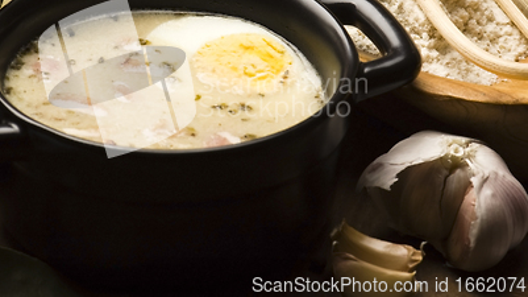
Check whether the distance from the camera to the egg yolk is below 600 millimetres.
(a) Yes (b) No
(a)

Which is nearest the camera out of the creamy white soup and the black ceramic pot?
(a) the black ceramic pot (b) the creamy white soup
(a)

Measure the creamy white soup located at (165, 81) to the garlic clove located at (375, 250), straight line.
(a) 41 millimetres (b) 19 millimetres (c) 9 millimetres (d) 85 millimetres
(d)

Where along the depth axis is the halved boiled egg, counting from the camera?
(a) 85 millimetres (b) 180 millimetres (c) 381 millimetres (d) 806 millimetres
(c)

Let me know the depth of the garlic clove located at (375, 250).
(a) 354 millimetres (b) 693 millimetres
(a)

what's the real distance the egg yolk located at (241, 58) to the black ceramic pot located at (166, 188)
(a) 130 millimetres (b) 47 millimetres (c) 28 millimetres (d) 78 millimetres
(d)

